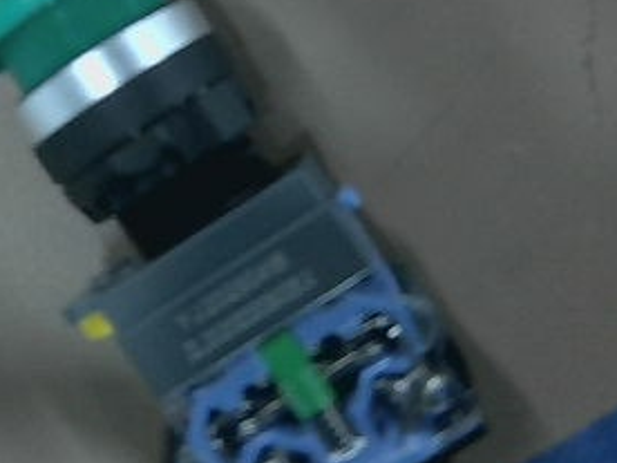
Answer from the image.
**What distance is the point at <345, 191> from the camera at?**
Somewhere near 0.16 m.

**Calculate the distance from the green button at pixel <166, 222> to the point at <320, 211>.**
The distance is about 0.02 m.

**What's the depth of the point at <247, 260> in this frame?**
The depth is 0.14 m.

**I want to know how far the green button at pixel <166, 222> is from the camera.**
The camera is 0.14 m from the green button at pixel <166, 222>.

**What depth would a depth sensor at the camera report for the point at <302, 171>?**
Its depth is about 0.14 m.

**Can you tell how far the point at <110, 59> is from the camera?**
It's 0.13 m away.

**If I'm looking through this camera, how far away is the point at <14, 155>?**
It's roughly 0.16 m from the lens.

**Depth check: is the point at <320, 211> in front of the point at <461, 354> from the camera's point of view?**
yes

